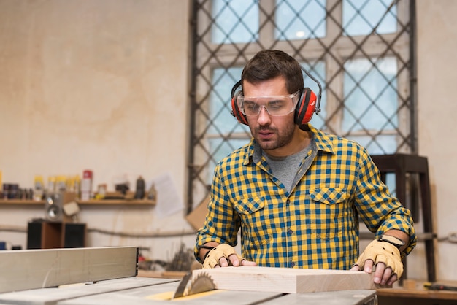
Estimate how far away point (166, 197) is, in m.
4.527
